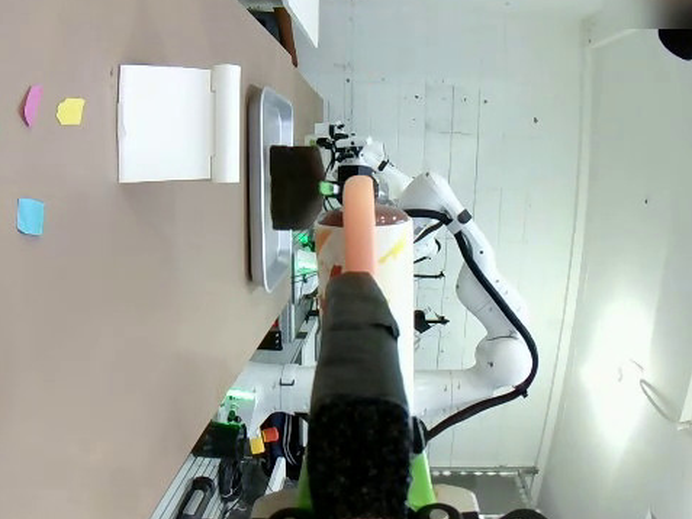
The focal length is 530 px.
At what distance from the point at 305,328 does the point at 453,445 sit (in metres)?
2.384

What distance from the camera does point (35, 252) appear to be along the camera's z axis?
0.300m

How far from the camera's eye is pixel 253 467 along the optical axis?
126.9 cm

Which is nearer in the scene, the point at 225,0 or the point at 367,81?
the point at 225,0

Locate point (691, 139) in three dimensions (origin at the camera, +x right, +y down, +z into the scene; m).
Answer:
(1.712, -0.611, 2.180)

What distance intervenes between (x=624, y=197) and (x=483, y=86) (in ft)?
4.472

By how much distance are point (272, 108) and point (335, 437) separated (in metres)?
0.961

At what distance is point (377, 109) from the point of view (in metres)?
3.852

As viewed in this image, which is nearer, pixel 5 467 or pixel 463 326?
pixel 5 467

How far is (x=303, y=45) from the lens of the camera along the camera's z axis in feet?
12.513

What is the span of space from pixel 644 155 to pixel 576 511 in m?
2.427

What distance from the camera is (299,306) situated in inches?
97.03

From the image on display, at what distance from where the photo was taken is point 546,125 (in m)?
3.707

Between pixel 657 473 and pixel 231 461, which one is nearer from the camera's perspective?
pixel 231 461

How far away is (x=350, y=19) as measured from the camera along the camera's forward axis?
3733 mm

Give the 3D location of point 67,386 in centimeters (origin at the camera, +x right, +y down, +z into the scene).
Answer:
(-20.2, 9.1, 33.8)

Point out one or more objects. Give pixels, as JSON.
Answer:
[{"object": "lint roller", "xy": [367, 244]}]

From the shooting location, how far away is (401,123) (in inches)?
151.90
